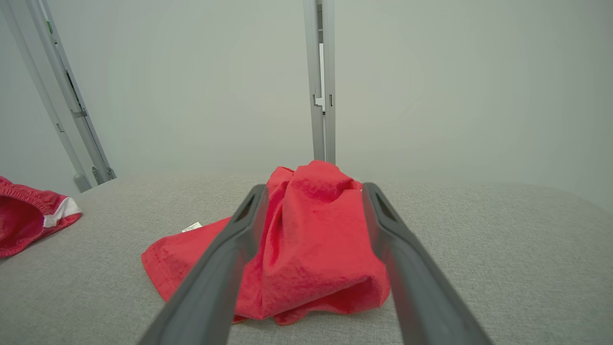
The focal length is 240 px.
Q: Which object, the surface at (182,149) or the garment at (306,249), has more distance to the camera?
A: surface at (182,149)
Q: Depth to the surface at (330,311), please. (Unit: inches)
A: 9
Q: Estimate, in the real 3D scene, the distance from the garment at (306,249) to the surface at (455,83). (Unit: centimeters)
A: 66
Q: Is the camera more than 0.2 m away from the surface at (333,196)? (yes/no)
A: yes
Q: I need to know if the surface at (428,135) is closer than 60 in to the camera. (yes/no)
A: yes
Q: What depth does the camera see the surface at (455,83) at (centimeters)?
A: 63
